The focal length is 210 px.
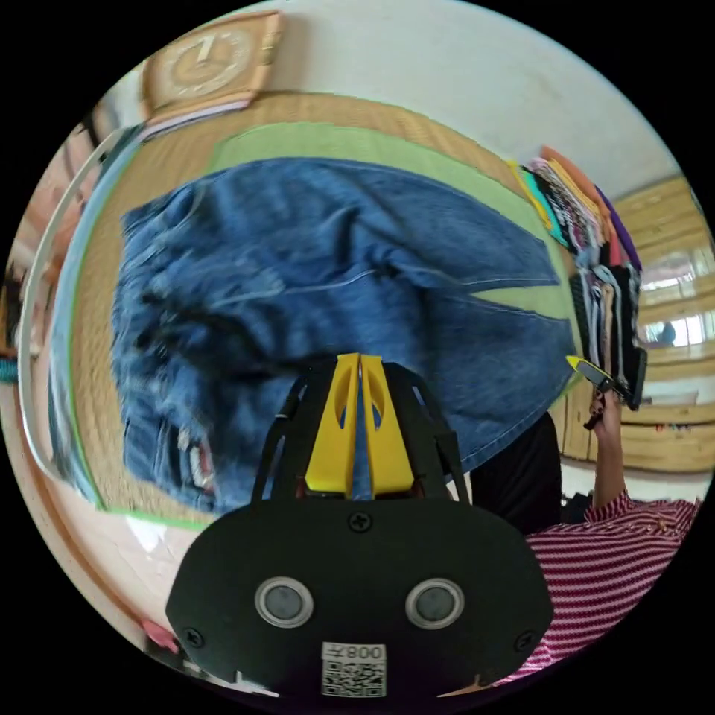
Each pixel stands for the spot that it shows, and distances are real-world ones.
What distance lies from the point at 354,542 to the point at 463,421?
0.28m

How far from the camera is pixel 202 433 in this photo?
16.1 cm

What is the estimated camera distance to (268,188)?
0.21 metres

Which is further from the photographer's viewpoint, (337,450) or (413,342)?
(413,342)

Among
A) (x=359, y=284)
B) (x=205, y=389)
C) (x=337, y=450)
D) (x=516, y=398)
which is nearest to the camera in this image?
(x=337, y=450)

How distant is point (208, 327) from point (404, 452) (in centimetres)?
21.5

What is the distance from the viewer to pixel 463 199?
0.34 m

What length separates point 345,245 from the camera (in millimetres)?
234

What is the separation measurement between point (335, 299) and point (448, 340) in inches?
6.69

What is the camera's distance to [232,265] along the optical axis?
18.5cm

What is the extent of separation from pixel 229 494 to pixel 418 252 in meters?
0.39

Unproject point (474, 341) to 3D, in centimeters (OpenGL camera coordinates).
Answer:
(17.7, 3.7, -30.6)

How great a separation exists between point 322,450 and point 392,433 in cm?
2.8

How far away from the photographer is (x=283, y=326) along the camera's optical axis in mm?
214

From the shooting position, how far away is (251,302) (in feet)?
0.66

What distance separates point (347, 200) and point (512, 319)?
14.26 inches

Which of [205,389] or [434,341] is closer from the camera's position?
[205,389]

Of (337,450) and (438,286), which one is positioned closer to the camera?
(337,450)

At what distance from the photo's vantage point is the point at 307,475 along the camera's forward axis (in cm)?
6.4

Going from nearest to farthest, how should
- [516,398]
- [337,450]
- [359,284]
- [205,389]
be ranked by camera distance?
[337,450], [205,389], [359,284], [516,398]

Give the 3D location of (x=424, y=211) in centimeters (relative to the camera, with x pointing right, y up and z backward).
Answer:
(10.6, 26.3, -29.7)

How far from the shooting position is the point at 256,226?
0.20 metres

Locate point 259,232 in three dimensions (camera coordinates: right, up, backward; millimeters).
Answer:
(-125, 159, -207)
